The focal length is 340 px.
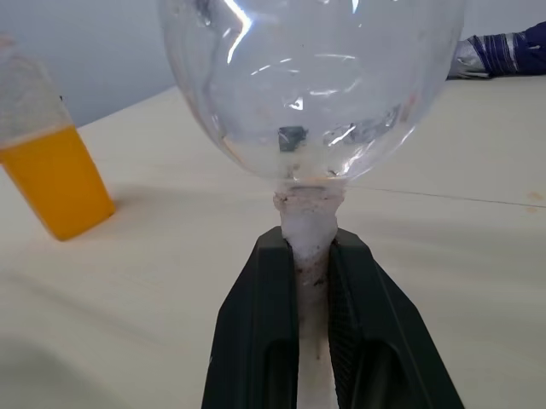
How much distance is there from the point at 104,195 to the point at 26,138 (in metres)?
0.074

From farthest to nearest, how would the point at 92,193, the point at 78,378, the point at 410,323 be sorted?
the point at 92,193, the point at 78,378, the point at 410,323

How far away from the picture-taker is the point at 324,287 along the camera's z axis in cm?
8.2

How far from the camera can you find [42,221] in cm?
27.6

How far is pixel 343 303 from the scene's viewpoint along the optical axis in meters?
0.067

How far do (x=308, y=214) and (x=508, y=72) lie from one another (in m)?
0.443

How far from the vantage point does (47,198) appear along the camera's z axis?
267 millimetres

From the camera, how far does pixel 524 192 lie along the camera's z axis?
21.0 cm

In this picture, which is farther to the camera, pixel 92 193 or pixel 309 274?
pixel 92 193

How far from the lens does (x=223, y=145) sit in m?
0.094

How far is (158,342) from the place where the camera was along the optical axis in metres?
0.165

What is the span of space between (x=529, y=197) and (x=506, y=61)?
10.51 inches

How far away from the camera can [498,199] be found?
20.9 centimetres

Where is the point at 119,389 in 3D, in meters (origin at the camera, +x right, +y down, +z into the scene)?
(-0.067, 0.081, 0.147)

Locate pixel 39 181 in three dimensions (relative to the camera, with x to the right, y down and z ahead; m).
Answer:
(-0.180, -0.019, 0.259)

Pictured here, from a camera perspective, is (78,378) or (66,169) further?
(66,169)

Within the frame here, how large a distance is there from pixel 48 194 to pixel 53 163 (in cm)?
2.6
